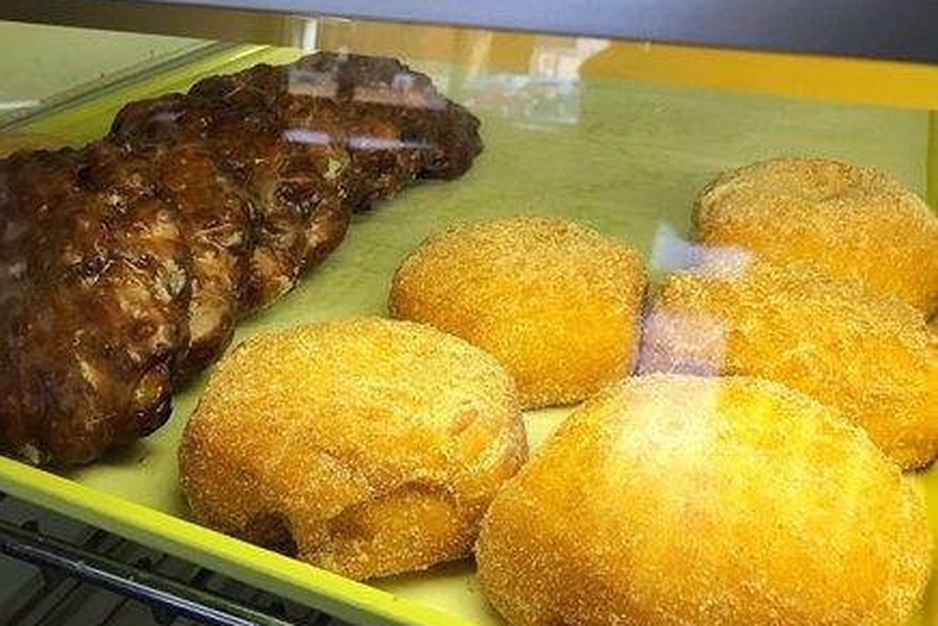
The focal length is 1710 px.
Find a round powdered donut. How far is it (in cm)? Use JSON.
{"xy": [713, 547], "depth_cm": 36.5}
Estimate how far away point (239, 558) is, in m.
0.385
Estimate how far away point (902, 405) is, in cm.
42.8
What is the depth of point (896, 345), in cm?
43.6
